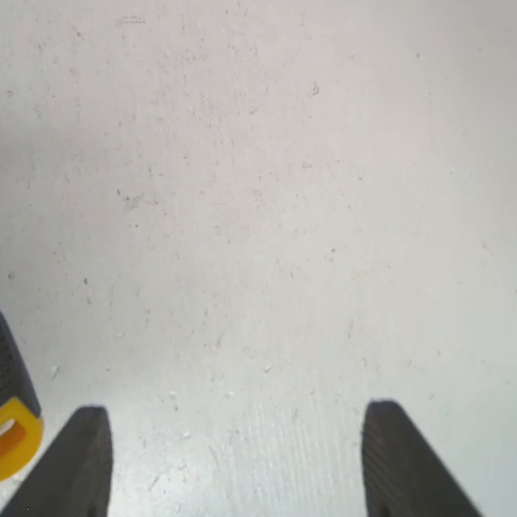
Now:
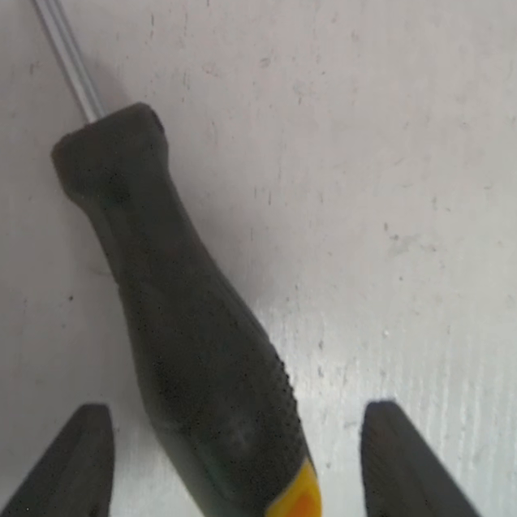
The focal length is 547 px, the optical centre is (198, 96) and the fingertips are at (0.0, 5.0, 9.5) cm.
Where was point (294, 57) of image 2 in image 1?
[30, 88]
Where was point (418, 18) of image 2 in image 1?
[114, 54]
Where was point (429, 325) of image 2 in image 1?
[163, 255]
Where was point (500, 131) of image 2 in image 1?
[186, 120]
